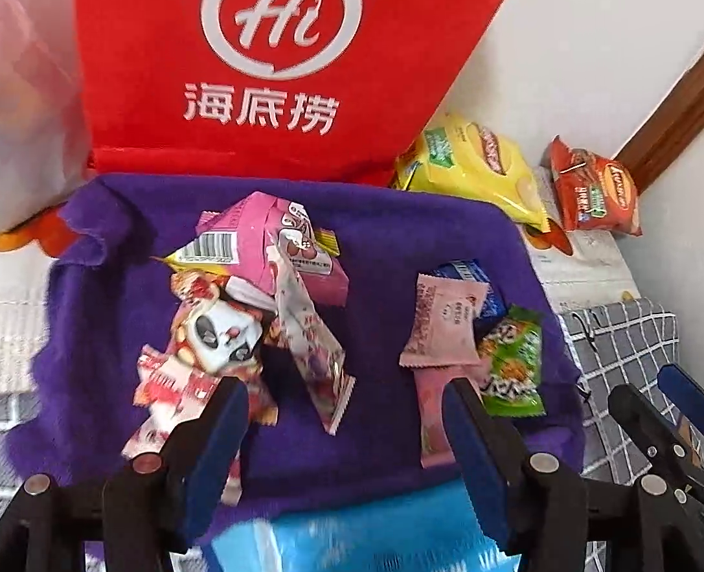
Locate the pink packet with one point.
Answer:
[280,240]

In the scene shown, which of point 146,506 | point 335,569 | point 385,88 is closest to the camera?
point 146,506

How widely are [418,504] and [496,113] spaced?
408 millimetres

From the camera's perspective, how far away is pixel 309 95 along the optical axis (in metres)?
0.22

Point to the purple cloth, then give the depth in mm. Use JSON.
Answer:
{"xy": [385, 248], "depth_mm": 302}

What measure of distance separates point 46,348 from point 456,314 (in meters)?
0.25

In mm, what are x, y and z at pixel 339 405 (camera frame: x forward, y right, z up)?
(229, -8, -71)

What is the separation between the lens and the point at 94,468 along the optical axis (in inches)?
5.78

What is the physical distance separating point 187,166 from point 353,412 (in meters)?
0.19

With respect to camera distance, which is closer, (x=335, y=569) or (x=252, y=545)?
(x=335, y=569)

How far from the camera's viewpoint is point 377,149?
265 millimetres

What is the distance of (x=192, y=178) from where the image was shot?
24.3 cm

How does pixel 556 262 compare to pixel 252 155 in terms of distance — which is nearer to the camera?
pixel 252 155

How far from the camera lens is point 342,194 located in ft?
0.93

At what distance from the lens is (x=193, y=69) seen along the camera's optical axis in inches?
7.31

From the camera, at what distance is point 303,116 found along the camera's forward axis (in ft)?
0.76

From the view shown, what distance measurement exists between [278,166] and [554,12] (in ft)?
1.06

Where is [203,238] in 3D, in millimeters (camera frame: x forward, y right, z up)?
(199, -78, 25)

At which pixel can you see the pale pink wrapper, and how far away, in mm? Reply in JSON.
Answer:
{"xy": [445, 320], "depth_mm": 262}

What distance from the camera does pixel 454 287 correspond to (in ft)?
0.94
